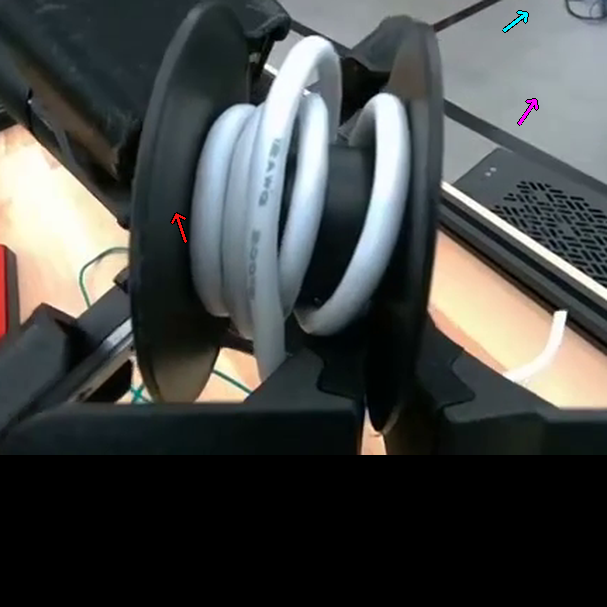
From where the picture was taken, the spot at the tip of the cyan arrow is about 6.7 feet away.
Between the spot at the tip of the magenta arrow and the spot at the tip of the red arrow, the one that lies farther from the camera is the spot at the tip of the magenta arrow.
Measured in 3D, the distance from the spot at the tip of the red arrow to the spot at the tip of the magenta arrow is 6.0 feet.
